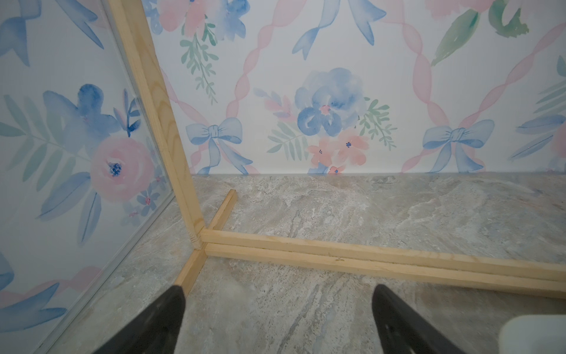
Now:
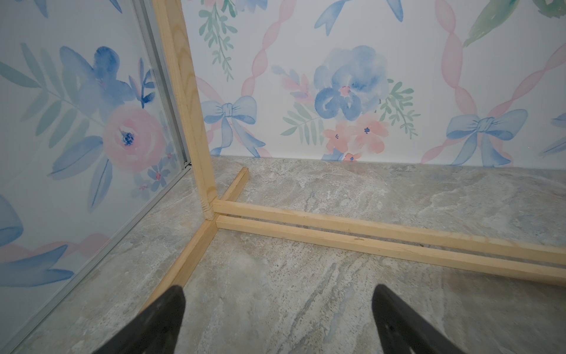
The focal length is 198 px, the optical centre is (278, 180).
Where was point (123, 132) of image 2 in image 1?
[110, 163]
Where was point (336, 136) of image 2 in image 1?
[320, 151]
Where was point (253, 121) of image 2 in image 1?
[239, 141]
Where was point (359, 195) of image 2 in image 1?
[342, 211]
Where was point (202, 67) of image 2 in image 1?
[186, 93]
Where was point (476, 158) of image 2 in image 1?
[452, 165]
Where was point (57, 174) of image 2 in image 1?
[46, 215]
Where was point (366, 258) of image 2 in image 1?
[347, 277]
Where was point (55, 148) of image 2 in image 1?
[42, 190]
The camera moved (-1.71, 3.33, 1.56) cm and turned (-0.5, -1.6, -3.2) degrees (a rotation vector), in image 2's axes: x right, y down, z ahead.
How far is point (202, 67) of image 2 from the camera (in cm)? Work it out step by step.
Same point in image 1: (186, 93)
Lens distortion: small, but non-square pixels can throw off triangulation
Estimated depth ≈ 43.3 cm
